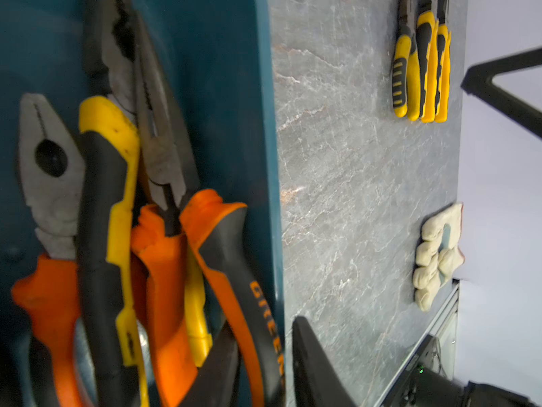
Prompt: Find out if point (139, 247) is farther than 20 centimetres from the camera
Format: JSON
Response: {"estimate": false}

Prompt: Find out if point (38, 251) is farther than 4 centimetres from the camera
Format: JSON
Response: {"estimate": true}

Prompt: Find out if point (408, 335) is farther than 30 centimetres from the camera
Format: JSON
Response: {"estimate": true}

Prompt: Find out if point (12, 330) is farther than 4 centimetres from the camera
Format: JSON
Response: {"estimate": true}

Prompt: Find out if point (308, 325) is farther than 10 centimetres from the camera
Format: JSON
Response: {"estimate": false}

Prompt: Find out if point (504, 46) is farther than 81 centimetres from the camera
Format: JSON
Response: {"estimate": false}

